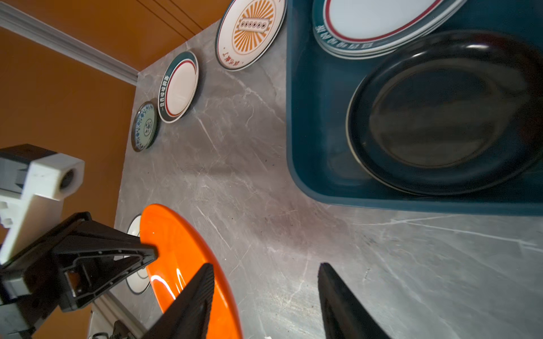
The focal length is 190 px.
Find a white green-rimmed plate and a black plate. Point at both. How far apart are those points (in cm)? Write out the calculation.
White green-rimmed plate: pixel (180, 79), depth ≈ 51.7 cm
Black plate: pixel (445, 112), depth ≈ 18.9 cm
Offset in the image plane ≈ 44.3 cm
Depth offset = 51.7 - 18.9 = 32.8 cm
Straight-line distance = sqrt(offset in the image plane^2 + depth offset^2) = sqrt(44.3^2 + 32.8^2) = 55.1 cm
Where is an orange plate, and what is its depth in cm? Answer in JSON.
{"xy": [165, 221], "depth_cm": 16.7}
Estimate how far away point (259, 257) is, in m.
0.30
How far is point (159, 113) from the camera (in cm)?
53.1
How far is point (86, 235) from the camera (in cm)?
19.2
